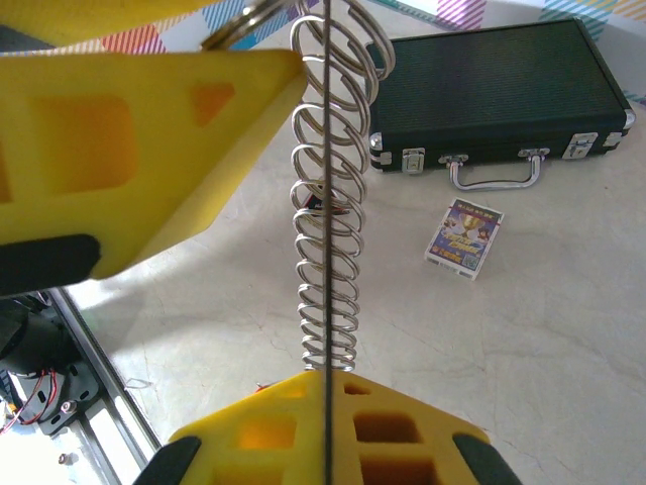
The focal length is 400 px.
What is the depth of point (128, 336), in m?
0.47
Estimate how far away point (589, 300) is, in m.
0.41
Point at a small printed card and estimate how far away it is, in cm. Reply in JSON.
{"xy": [460, 243], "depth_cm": 44.3}
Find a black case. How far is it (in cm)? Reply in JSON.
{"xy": [478, 96], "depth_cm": 48.7}
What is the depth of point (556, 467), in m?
0.34
